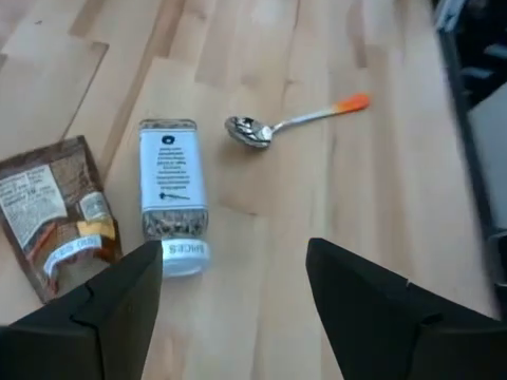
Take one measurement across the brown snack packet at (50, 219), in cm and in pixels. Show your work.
True size ~ 6.9 cm
Opposite edges: (7, 237), (104, 198)
Apparent size = sqrt((104 - 7)**2 + (237 - 198)**2) = 105 px
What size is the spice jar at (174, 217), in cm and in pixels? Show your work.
True size ~ 11.0 cm
Opposite edges: (170, 119), (177, 275)
Apparent size = sqrt((177 - 170)**2 + (275 - 119)**2) = 156 px
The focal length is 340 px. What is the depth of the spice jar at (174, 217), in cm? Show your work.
Depth = focal length * true size / apparent size = 340 * 11.0 / 156 = 24.0 cm
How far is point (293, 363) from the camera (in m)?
0.22
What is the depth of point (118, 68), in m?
0.32
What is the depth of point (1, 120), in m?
0.28
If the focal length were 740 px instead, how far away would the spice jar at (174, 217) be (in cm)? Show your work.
Depth = focal length * true size / apparent size = 740 * 11.0 / 156 = 52.2 cm
